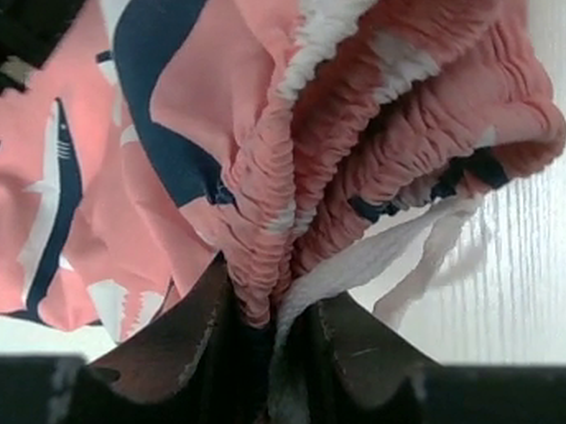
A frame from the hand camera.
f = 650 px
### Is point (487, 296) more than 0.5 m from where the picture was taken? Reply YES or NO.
NO

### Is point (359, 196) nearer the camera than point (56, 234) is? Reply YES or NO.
YES

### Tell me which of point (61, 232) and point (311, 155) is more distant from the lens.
point (61, 232)

